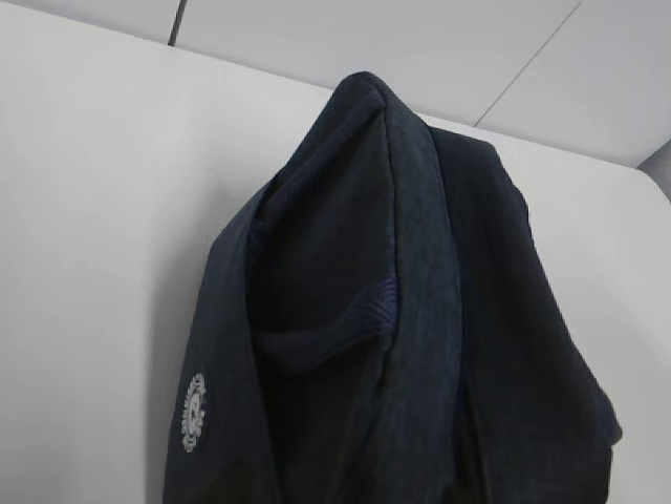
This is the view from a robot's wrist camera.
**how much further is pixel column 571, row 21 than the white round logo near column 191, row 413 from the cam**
approx. 31.4 cm

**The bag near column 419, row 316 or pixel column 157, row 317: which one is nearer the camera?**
the bag near column 419, row 316

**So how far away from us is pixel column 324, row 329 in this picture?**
approx. 18.8 cm

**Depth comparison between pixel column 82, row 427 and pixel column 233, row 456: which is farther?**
pixel column 82, row 427

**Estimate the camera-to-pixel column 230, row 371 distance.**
approx. 22.9 cm

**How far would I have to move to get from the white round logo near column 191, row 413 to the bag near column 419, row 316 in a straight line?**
approx. 13.7 cm

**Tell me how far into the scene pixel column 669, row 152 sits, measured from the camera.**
approx. 78.8 cm

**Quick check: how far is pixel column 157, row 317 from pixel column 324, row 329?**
approx. 17.9 cm

